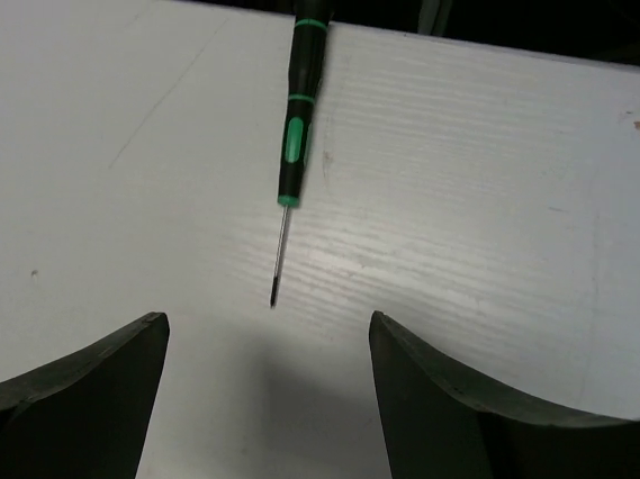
Q1. how much do we shift the wrist sideways to center the fingers on the black-green screwdriver @ (299, 124)
Tell me briefly.
A1. Just about 0.012 m right.

Q2. How far ahead of the fingertips, in the direction they point, is the black-green screwdriver @ (299, 124)? Tell me briefly.
A2. Something like 0.103 m.

